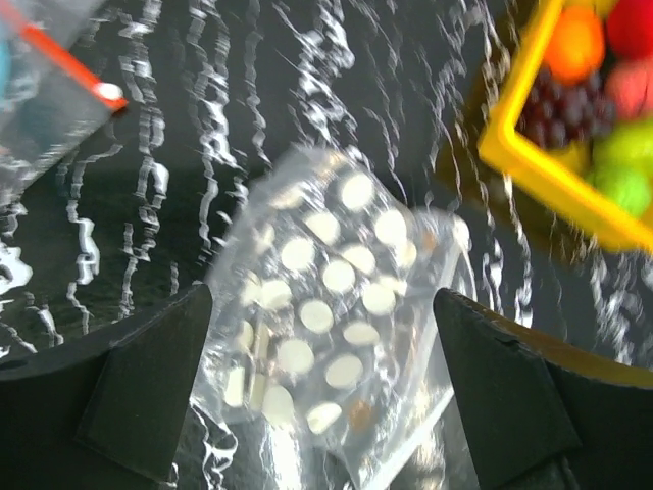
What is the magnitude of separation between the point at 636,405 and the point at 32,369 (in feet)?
0.31

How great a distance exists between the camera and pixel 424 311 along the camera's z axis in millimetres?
358

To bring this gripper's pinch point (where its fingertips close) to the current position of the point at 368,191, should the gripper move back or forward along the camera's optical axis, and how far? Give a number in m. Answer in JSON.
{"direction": "forward", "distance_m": 0.170}

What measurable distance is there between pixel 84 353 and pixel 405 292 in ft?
0.97

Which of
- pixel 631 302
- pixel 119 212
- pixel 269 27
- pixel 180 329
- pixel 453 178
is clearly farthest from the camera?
pixel 631 302

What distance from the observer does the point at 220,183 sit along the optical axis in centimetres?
35.4

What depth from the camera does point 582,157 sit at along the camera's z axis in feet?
1.62

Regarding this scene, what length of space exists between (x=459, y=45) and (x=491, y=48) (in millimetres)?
47

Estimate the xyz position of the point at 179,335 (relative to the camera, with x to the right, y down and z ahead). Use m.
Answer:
(-0.044, 0.025, 0.117)

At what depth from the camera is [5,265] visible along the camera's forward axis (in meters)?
0.29

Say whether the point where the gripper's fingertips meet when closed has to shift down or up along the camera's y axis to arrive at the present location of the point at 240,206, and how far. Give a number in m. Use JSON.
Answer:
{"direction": "up", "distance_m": 0.057}

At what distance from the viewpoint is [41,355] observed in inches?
3.13

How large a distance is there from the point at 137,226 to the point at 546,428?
0.33 m

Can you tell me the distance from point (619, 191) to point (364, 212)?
0.30 metres

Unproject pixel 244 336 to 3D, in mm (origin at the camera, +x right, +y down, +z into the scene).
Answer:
(-67, 70, 318)

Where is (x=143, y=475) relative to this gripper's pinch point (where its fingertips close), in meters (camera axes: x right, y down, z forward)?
(-0.044, 0.036, -0.052)

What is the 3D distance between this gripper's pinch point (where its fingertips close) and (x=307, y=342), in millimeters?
187

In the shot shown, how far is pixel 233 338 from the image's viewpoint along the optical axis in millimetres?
315

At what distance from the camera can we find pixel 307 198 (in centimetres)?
30.6

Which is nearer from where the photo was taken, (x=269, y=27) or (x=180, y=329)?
(x=180, y=329)

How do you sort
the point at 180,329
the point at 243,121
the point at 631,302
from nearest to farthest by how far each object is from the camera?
the point at 180,329 < the point at 243,121 < the point at 631,302

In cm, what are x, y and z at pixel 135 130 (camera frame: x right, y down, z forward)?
(-16.6, -10.2, 33.9)

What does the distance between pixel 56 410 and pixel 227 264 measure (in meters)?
0.27

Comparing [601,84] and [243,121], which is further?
[601,84]

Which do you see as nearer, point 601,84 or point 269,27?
point 269,27

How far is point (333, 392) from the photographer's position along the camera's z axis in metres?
0.31

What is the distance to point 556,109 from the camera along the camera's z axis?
0.41 m
